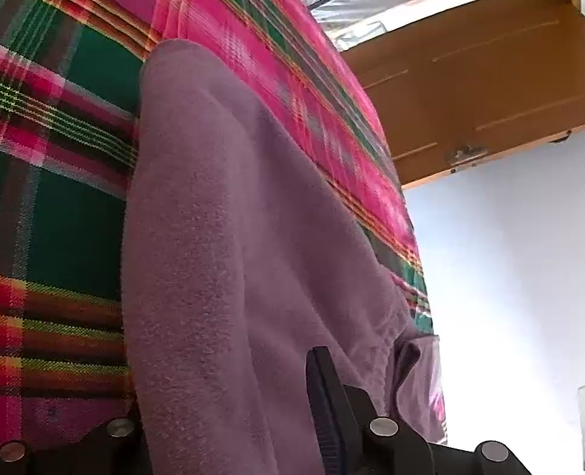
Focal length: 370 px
[request] Give me the range from the camera to the purple fleece at (x=230, y=238). Answer in mm. Roughly is fine.
[reply] About 101 mm
[request] Can you tell if the spot at pixel (x=45, y=319) is closer to the camera than the spot at pixel (x=356, y=185)?
[reply] Yes
[request] Is the spot at pixel (x=538, y=371) nearer the camera than the spot at pixel (x=378, y=129), or is it the reverse?
[reply] The spot at pixel (x=378, y=129)
[request] I'm checking: the spot at pixel (x=490, y=401) further than 1000 mm from the camera?
[reply] Yes
[request] Give the 3D distance separating the spot at pixel (x=45, y=319) and the purple fleece at (x=230, y=238). Answer in mm. Roughly is fine.
[reply] About 58 mm
[request] The spot at pixel (x=357, y=431) closer than the spot at pixel (x=566, y=138)?
[reply] Yes
